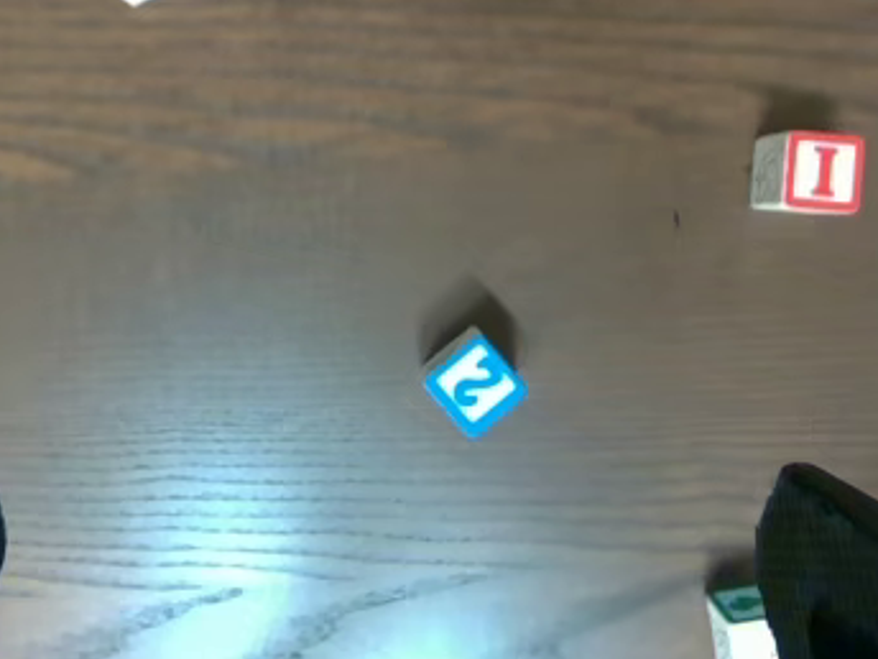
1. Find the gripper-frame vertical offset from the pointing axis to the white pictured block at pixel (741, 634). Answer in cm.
The gripper should go 21.6 centimeters down.
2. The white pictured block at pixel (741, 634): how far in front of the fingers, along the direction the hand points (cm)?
The white pictured block at pixel (741, 634): 14.4 centimeters.
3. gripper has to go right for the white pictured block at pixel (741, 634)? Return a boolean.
true
